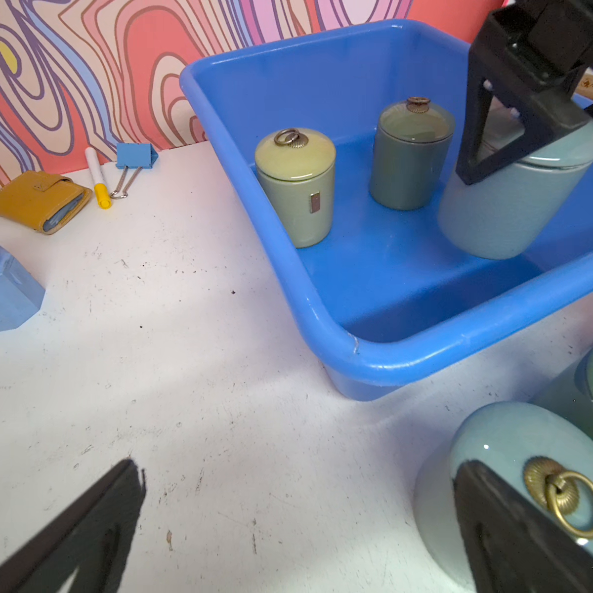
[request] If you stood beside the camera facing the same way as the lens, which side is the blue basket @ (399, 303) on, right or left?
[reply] Right
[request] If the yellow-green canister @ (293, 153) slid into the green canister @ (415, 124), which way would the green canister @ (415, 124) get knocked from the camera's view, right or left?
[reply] Right
